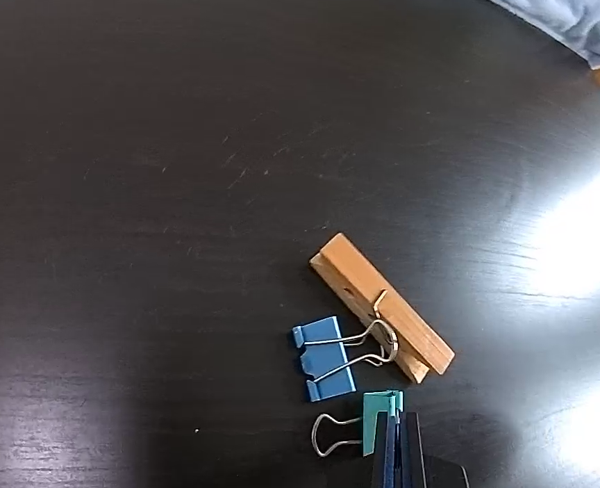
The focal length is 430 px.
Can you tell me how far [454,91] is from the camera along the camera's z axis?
224mm

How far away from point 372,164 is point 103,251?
0.11m

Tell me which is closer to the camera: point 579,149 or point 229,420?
point 229,420

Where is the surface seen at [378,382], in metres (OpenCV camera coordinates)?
(0.027, 0.049, 0.145)

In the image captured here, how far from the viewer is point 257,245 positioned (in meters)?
0.15

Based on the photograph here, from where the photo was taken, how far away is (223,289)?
0.458 ft

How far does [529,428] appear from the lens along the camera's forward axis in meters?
0.16

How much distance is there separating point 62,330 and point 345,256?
0.10 m

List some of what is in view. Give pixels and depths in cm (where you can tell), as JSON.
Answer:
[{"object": "wooden clothespin", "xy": [383, 308], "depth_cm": 14.3}, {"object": "teal binder clip", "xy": [367, 424]}, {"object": "blue binder clip", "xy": [323, 359], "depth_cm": 13.5}, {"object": "black round table", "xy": [114, 165], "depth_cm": 14.3}]

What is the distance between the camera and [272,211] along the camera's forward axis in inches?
6.16

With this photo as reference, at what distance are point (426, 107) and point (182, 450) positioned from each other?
19.1 centimetres

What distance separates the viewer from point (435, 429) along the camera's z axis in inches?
5.68

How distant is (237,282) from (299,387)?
0.132ft

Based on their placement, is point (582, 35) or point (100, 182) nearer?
point (100, 182)

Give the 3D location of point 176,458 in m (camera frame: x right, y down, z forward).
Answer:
(-0.041, 0.062, 0.114)

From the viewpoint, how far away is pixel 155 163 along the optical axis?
0.15 metres

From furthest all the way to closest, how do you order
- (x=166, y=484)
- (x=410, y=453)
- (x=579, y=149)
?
(x=579, y=149) > (x=166, y=484) > (x=410, y=453)

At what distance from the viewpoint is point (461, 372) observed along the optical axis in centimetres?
15.8
